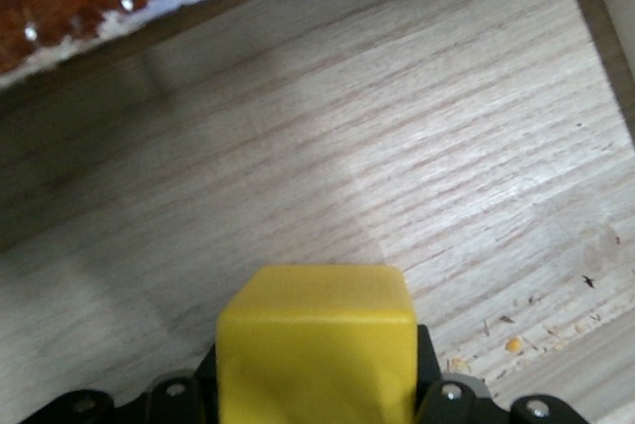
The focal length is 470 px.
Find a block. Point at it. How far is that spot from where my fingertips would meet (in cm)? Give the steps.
Where the fingertips would meet: at (329, 350), depth: about 16.4 cm
Block: at (318, 340), depth: about 11.4 cm
Forward = object depth - fingertip depth = 11.4 - 16.4 = -5.0 cm
Right of the fingertips: about 0.0 cm
Down from the fingertips: about -2.1 cm
Straight-line distance = sqrt(forward^2 + right^2 + down^2) = sqrt((-5.0)^2 + 0.0^2 + (-2.1)^2) = 5.4 cm
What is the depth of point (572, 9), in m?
0.169
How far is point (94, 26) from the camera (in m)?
0.070
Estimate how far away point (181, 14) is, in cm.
7.6
